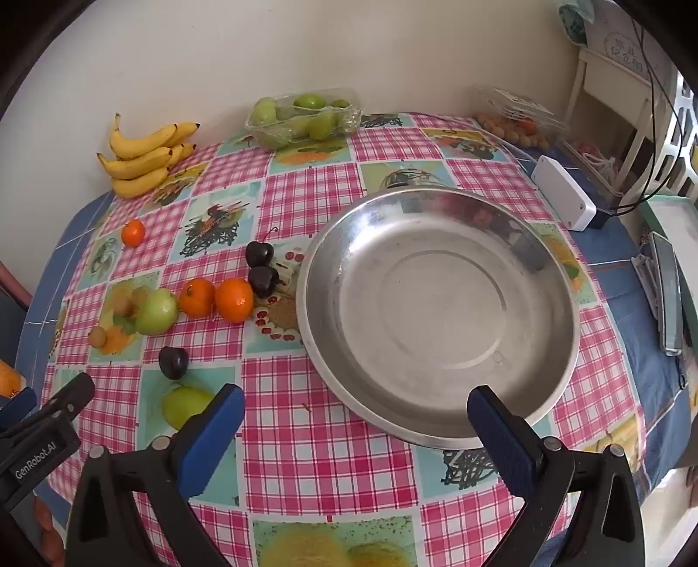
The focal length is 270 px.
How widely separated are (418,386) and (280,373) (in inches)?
4.08

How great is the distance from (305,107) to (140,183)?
13.13 inches

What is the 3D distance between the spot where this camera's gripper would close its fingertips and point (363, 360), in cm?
6.8

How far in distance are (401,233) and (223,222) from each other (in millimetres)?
209

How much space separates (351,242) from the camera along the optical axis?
238 millimetres

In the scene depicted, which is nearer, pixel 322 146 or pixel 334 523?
pixel 334 523

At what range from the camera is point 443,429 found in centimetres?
14.9

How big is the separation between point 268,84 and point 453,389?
549 mm

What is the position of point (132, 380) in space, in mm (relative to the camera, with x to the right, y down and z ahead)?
(-223, 74, 194)

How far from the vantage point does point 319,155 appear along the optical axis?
33.3 cm

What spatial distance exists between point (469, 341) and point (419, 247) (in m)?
0.10

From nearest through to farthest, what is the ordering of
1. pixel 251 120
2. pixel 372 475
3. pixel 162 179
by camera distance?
pixel 372 475 < pixel 251 120 < pixel 162 179

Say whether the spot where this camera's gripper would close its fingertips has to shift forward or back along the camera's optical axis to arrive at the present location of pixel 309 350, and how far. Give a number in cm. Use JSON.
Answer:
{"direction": "forward", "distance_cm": 4.0}

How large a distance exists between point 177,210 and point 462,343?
39.8 centimetres

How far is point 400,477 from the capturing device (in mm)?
154

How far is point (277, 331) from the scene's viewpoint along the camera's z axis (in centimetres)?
21.3

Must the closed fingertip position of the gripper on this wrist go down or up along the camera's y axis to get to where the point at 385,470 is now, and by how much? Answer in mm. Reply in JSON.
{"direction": "down", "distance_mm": 74}

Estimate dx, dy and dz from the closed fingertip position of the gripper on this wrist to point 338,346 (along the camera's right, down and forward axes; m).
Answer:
(-0.013, -0.008, 0.065)

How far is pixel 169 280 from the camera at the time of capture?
250 mm

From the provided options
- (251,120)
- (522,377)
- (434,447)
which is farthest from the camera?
(251,120)

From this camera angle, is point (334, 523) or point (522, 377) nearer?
point (334, 523)

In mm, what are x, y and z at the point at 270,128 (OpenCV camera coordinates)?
(-122, -260, 313)

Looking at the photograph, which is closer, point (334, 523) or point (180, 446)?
point (180, 446)

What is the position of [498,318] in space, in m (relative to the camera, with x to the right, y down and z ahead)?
(0.123, 0.009, 0.206)

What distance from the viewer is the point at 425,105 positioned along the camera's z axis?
15.76 inches

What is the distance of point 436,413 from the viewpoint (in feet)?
0.56

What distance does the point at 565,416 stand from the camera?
15.7 centimetres
